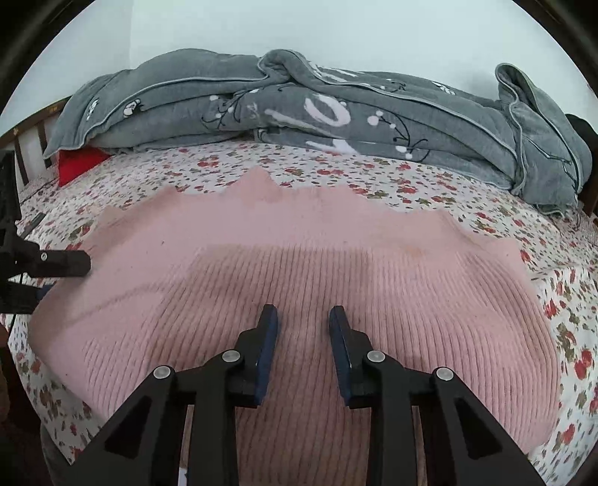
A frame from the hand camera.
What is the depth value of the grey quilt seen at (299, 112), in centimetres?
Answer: 39.6
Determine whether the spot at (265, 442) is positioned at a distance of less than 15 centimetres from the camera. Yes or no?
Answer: yes
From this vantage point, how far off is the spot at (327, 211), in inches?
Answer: 8.4
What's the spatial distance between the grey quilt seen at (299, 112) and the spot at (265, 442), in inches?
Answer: 19.1
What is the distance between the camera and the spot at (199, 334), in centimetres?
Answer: 10.6
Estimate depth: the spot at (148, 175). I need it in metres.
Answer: 0.344
